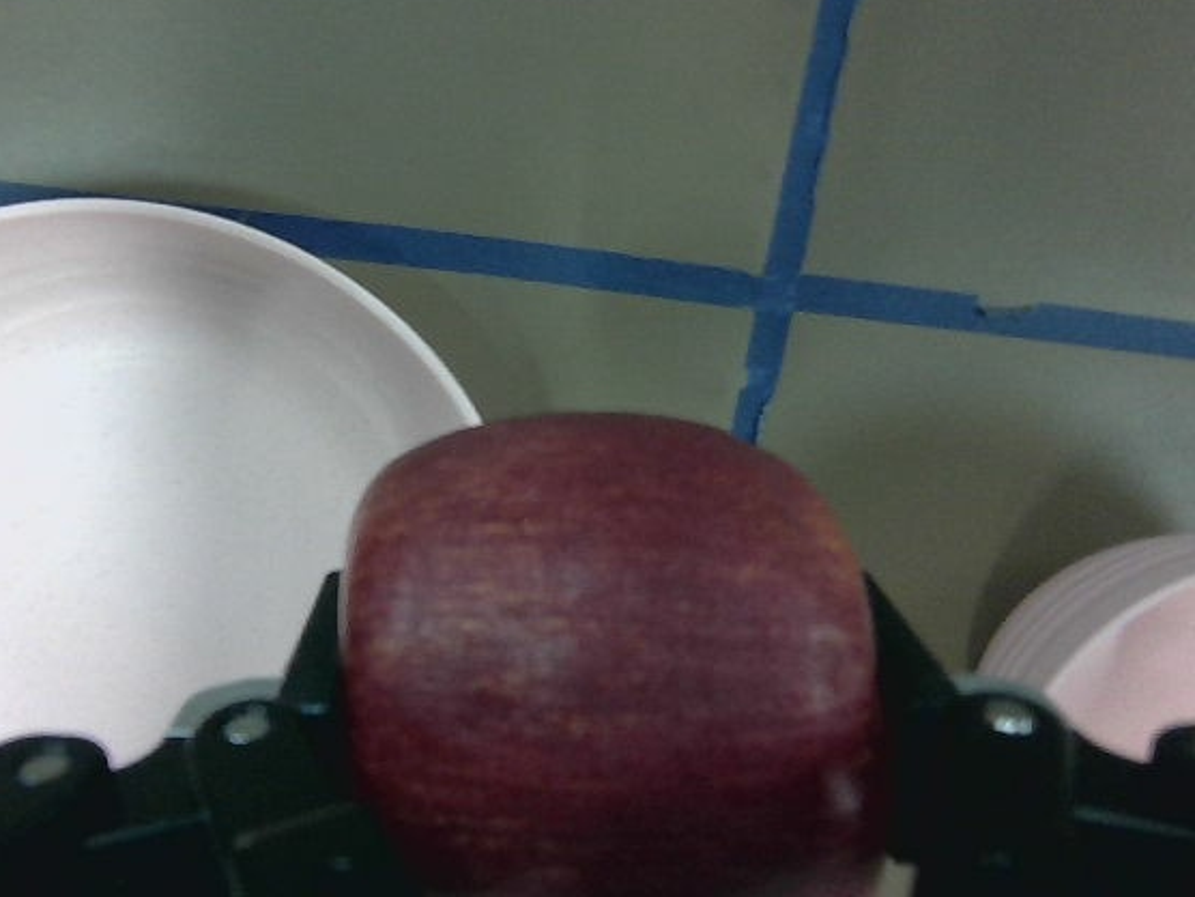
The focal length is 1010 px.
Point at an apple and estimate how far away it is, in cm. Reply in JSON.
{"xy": [609, 637], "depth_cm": 10.9}
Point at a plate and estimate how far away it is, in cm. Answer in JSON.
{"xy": [112, 418], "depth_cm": 25.6}
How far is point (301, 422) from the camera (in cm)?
25.8
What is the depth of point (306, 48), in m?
0.242
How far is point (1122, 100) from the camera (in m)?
0.256
